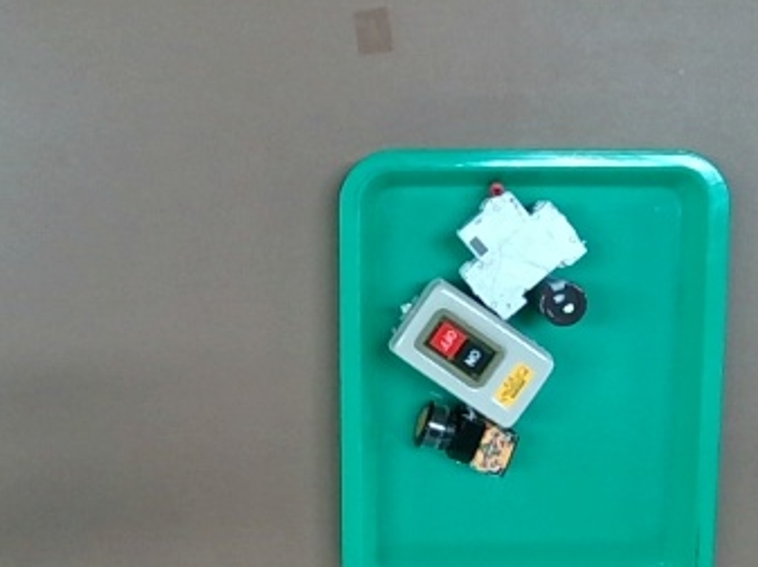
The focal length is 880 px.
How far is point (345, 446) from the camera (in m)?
0.605
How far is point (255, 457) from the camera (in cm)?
62.7
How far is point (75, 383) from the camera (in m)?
0.619
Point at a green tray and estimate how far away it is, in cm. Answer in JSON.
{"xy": [599, 520], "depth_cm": 63.2}
